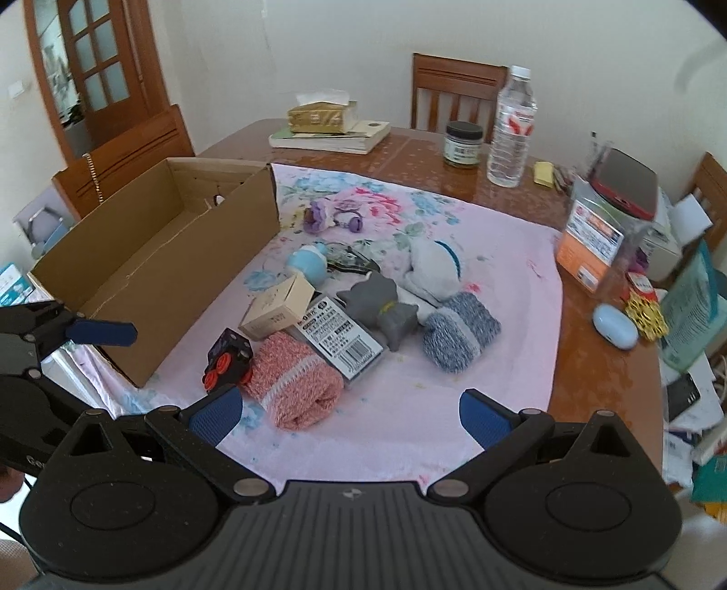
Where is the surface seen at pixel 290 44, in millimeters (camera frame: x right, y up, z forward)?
(-295, 1270, 1217)

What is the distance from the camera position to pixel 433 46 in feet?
3.321

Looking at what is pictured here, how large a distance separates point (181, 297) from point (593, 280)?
1.549ft

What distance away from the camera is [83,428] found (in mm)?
64

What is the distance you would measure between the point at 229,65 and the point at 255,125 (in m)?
1.087

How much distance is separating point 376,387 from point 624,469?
0.821 feet

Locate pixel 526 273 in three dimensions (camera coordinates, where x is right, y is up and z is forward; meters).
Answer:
(0.216, 0.047, 0.378)

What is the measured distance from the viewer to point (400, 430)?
26.7cm

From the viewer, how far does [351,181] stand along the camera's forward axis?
544 mm

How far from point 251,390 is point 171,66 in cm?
231.3

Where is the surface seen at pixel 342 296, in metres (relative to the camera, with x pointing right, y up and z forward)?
(-0.009, 0.015, 0.323)

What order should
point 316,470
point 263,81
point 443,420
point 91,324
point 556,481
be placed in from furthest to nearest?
point 263,81
point 443,420
point 316,470
point 91,324
point 556,481

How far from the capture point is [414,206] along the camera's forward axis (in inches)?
19.01

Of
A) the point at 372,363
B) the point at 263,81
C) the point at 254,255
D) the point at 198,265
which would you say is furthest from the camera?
the point at 263,81

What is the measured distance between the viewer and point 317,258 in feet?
1.174

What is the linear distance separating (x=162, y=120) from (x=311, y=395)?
0.840 m

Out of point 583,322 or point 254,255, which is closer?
point 583,322

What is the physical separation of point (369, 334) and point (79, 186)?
0.748m

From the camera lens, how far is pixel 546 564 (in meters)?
0.033

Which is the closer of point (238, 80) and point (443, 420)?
point (443, 420)

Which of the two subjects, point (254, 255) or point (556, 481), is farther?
point (254, 255)

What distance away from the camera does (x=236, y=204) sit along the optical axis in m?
0.355

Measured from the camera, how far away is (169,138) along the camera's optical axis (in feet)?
2.339
